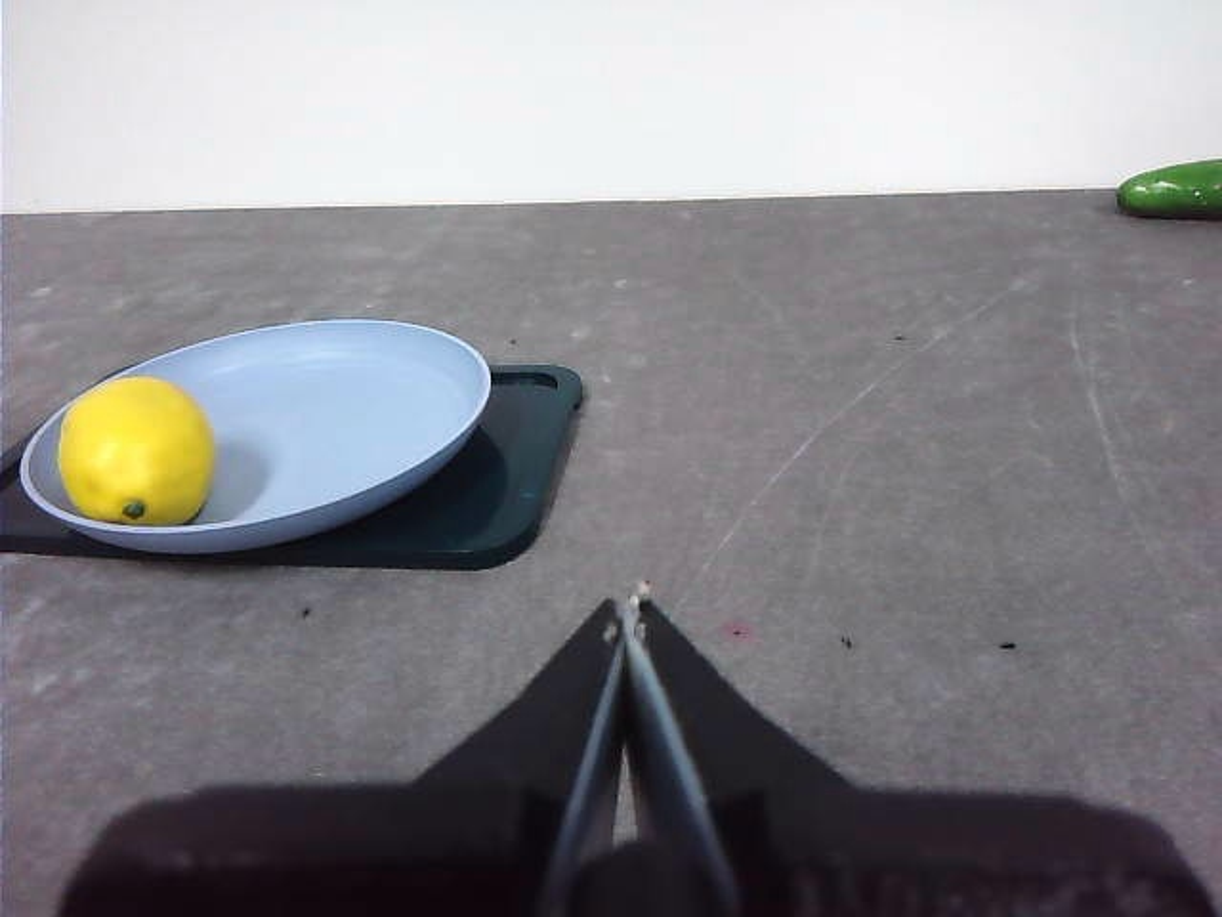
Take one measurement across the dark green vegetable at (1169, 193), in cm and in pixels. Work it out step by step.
Real span ~ 3.6 cm
Edge pixels: (1169, 167), (1169, 216)
Span in pixels = 216 - 167 = 49 px
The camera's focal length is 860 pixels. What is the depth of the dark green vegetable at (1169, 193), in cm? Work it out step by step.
Depth = focal length * real span / span in pixels = 860 * 3.6 / 49 = 63.2 cm
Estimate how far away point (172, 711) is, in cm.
28.6
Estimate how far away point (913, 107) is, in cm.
70.4
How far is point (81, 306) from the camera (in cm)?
60.5
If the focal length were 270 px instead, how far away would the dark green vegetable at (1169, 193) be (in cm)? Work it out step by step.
Depth = focal length * real span / span in pixels = 270 * 3.6 / 49 = 19.8 cm
